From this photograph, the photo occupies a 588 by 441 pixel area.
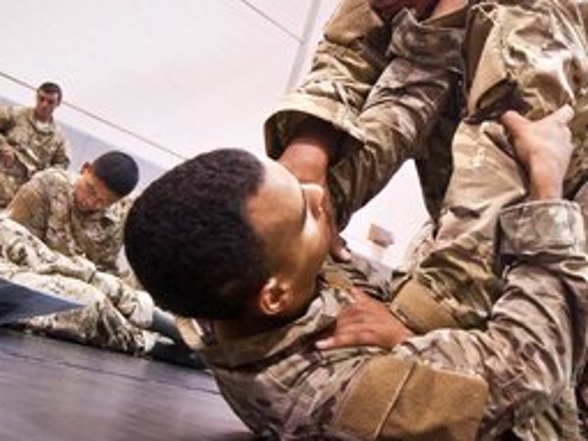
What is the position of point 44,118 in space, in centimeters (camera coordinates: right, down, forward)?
(-154, -64, 541)

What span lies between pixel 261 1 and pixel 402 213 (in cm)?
326

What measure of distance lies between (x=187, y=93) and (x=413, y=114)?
5267 mm

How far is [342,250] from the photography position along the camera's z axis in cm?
143

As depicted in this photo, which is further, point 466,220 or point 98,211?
point 98,211

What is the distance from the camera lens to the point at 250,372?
1216 millimetres

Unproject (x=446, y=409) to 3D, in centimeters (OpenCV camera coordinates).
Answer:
(21, 26, 113)

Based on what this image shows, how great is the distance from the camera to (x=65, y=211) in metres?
4.22

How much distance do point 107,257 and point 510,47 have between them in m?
3.32

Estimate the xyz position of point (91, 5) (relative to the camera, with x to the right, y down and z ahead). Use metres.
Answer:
(-1.41, -1.51, 6.02)

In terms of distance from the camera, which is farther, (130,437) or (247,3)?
(247,3)

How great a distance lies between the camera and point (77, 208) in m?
4.20

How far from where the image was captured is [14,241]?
309 cm

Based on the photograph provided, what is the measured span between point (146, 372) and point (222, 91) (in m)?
4.83

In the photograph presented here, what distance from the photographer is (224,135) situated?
710 centimetres

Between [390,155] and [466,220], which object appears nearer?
[466,220]

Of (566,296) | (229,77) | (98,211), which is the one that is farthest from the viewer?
(229,77)

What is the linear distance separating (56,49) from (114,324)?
132 inches

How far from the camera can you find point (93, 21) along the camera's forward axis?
605 cm

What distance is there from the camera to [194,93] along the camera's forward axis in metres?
6.80

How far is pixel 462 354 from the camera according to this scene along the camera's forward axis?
1.14m

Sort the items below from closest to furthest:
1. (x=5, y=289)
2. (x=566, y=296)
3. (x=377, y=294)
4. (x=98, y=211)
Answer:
(x=566, y=296) → (x=377, y=294) → (x=5, y=289) → (x=98, y=211)

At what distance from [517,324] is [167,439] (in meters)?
0.50
